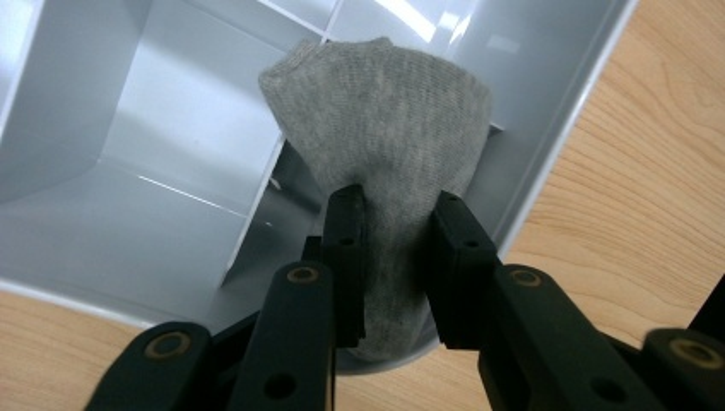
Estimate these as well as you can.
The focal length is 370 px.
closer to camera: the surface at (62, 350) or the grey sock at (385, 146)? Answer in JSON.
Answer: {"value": "grey sock at (385, 146)"}
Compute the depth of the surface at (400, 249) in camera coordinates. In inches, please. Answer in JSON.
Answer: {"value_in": 3.4}
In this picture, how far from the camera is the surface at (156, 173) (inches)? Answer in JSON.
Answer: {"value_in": 5.9}
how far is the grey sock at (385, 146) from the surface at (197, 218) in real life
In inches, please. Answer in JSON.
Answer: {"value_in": 3.6}
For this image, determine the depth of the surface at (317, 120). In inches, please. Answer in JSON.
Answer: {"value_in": 3.5}
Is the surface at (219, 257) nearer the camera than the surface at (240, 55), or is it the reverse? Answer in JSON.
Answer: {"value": "surface at (219, 257)"}
